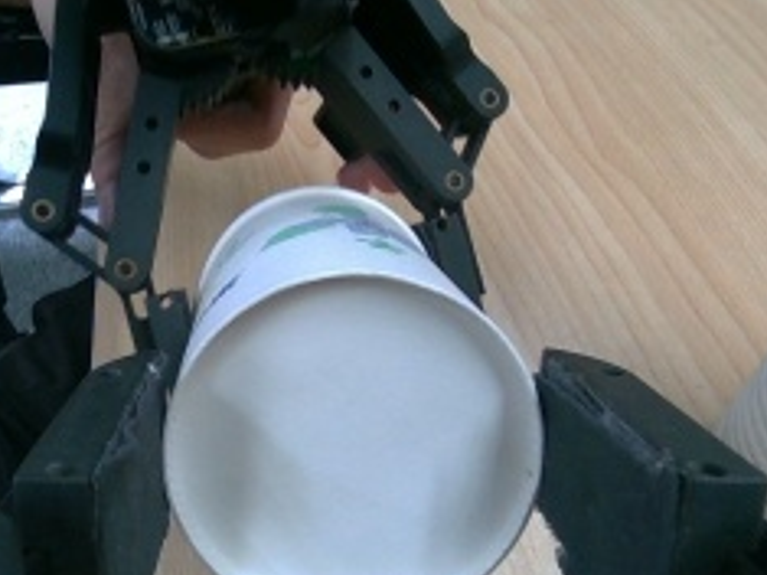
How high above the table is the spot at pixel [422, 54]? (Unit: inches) It's 4.2in up.
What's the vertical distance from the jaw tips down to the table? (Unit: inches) I'd estimate 4.3in.
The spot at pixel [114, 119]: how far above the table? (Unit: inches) Its height is 4.2in.
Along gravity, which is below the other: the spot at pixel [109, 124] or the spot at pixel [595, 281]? The spot at pixel [595, 281] is lower.
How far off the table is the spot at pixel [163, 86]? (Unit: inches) It's 4.5in up.
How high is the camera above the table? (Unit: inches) It's 7.9in up.
